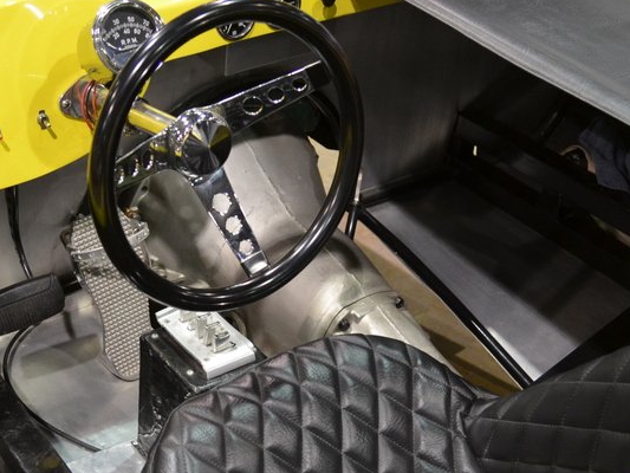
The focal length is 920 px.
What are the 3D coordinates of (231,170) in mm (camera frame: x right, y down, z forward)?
(-190, -146, 2063)

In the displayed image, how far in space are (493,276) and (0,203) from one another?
1.22 metres

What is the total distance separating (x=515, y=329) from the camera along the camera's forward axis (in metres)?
2.24

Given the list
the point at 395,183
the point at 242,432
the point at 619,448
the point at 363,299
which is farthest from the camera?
the point at 395,183

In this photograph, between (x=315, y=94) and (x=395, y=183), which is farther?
(x=395, y=183)

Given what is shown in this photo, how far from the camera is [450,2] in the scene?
69.4 inches

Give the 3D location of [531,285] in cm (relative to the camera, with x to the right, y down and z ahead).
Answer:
(54, 12, 235)

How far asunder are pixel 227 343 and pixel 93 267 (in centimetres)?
47

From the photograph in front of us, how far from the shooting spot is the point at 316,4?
207cm

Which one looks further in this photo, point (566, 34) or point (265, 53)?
point (265, 53)

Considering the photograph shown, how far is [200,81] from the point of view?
6.97ft

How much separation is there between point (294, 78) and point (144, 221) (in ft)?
2.09

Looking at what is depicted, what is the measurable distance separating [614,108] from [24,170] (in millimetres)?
1091

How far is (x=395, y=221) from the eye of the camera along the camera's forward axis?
2536 millimetres

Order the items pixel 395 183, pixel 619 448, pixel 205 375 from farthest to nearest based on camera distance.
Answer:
pixel 395 183 > pixel 205 375 > pixel 619 448

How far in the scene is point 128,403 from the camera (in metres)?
2.15

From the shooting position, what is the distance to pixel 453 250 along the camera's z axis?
8.06ft

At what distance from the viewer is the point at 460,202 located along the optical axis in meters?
2.63

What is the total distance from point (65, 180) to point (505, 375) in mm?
1291

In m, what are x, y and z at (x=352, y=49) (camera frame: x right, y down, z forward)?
(0.09, -0.46, 2.32)

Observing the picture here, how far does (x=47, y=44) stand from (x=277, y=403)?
846mm

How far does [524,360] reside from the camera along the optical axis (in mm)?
2165

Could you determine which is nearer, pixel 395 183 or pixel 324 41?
pixel 324 41
